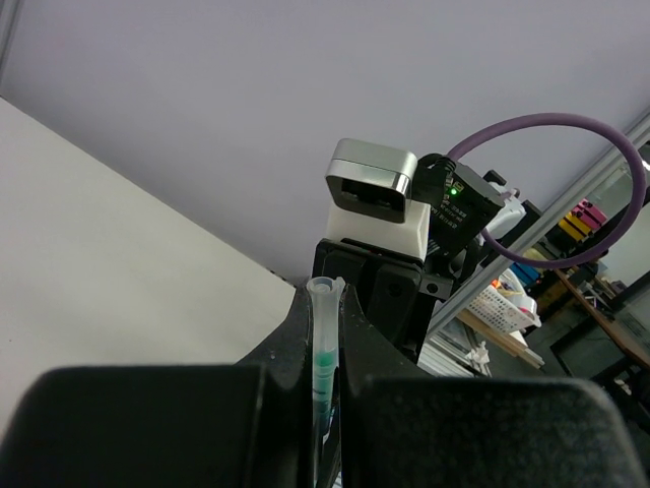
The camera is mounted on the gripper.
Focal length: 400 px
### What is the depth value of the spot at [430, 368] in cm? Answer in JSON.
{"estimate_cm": 92.1}

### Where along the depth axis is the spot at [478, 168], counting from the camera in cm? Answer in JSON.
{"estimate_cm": 75.2}

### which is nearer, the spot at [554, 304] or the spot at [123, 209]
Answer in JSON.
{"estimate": "spot at [123, 209]"}

